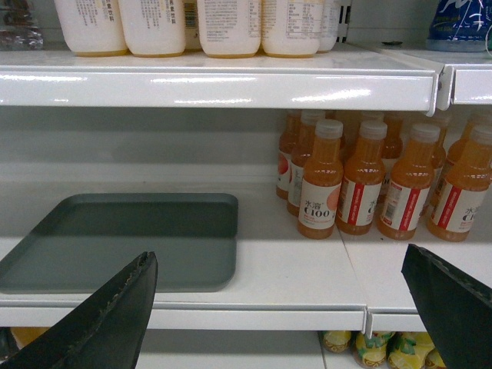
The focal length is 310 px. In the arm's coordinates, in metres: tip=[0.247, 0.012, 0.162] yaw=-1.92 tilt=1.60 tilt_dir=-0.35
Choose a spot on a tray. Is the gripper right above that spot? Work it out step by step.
Tray: at (190, 241)
Where the gripper would land: below the image
Error right in the image ≈ -0.111 m
Error up in the image ≈ 0.325 m
Image right, in the arm's axes = (cos(yaw), sin(yaw)) = (cos(-1.92), sin(-1.92)) = (-0.342, -0.940)
Image up, in the arm's axes = (-sin(yaw), cos(yaw)) = (0.940, -0.342)
Move = error right · image right + error up · image up = -0.111 · (-0.342, -0.940) + 0.325 · (0.940, -0.342) = (0.343, -0.007) m
Target = tip + move = (0.247, 0.012) + (0.343, -0.007) = (0.590, 0.005) m
Distance to move = √(0.343² + (-0.007)²) = 0.343 m
Lined up (within 0.02 m)? 0.343 ≥ 0.02, so no
